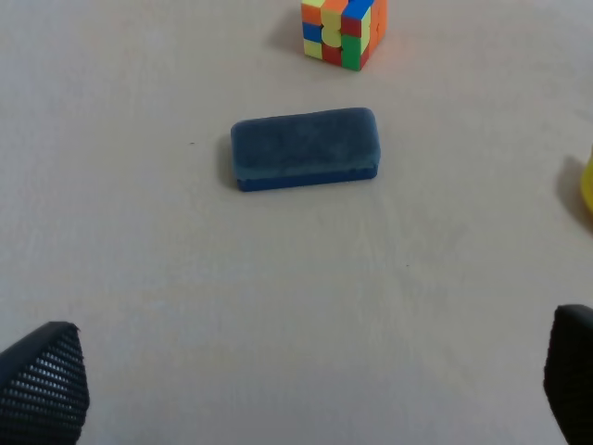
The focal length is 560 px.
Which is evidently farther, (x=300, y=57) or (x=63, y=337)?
(x=300, y=57)

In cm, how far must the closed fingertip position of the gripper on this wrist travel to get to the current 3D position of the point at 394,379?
24.8

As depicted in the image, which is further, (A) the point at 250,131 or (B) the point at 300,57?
(B) the point at 300,57

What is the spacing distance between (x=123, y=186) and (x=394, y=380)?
0.838 feet

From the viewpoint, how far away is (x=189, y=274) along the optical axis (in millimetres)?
404

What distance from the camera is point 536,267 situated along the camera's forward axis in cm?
38.5

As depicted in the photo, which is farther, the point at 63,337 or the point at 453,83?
the point at 453,83

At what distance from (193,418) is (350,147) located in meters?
0.22

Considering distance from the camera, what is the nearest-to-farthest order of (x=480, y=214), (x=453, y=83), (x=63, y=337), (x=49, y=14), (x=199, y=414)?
(x=63, y=337) → (x=199, y=414) → (x=480, y=214) → (x=453, y=83) → (x=49, y=14)

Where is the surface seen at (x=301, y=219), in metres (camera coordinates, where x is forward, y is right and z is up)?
(0.422, 0.002, 0.003)

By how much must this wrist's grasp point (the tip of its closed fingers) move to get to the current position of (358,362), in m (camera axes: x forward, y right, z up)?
(0.239, 0.034, -0.060)

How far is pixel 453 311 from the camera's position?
0.37 m

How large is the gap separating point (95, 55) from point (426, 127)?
0.32m

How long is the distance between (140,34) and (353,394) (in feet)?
1.31

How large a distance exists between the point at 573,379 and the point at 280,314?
11.07 inches

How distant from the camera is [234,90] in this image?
1.643ft

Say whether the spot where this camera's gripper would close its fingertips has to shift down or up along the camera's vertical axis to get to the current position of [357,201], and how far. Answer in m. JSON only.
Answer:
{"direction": "up", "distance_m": 0.045}

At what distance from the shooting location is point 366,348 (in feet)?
1.20

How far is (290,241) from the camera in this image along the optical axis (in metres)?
0.41

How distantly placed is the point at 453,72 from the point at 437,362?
0.26m

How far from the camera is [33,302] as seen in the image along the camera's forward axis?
1.314ft

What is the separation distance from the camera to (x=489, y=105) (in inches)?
18.42

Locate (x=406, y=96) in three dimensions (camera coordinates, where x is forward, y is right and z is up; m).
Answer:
(0.481, 0.091, 0.107)

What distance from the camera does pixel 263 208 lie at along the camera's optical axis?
0.43m

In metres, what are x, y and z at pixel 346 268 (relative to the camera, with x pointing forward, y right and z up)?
(0.396, 0.033, -0.031)

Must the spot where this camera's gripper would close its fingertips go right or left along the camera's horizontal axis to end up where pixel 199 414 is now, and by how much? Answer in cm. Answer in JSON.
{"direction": "left", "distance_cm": 6.5}

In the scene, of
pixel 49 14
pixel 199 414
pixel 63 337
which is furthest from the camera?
pixel 49 14
